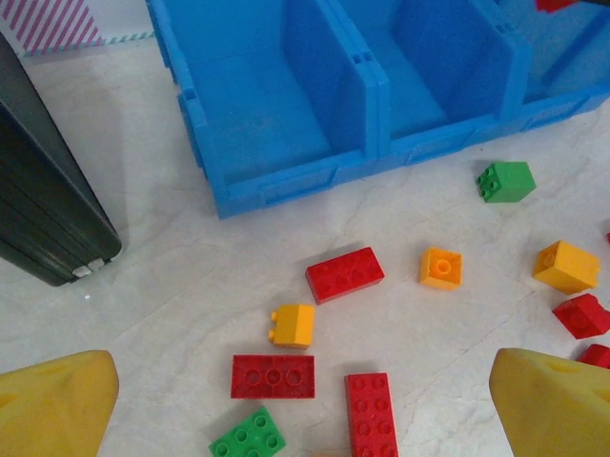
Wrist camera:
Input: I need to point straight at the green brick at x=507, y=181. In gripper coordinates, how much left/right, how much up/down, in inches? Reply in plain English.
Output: To center the green brick at x=507, y=181 on the tool axis, the gripper moves 8.2 inches right and 1.9 inches down.
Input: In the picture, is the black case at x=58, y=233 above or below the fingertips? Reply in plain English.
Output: The black case at x=58, y=233 appears above the fingertips in the picture.
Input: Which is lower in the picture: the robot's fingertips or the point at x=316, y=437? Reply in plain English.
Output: The point at x=316, y=437 is lower in the picture.
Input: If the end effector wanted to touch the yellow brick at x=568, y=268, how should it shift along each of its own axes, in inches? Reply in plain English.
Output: The fingertips will meet the yellow brick at x=568, y=268 after a gripper-frame move of 9.7 inches right, 4.3 inches down and 8.7 inches forward.
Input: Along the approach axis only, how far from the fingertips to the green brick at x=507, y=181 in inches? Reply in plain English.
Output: The remaining forward travel before the fingers are even with the green brick at x=507, y=181 is 11.4 inches.
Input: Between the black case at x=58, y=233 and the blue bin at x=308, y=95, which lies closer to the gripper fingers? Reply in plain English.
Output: Given the black case and the blue bin at x=308, y=95, the closer one to the gripper is the black case.
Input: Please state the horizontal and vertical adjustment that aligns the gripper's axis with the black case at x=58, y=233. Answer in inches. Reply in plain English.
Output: Aligning the claw with the black case at x=58, y=233 in gripper coordinates takes 6.4 inches left and 1.6 inches down.
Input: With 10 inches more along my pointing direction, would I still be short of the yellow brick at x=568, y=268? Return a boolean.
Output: False
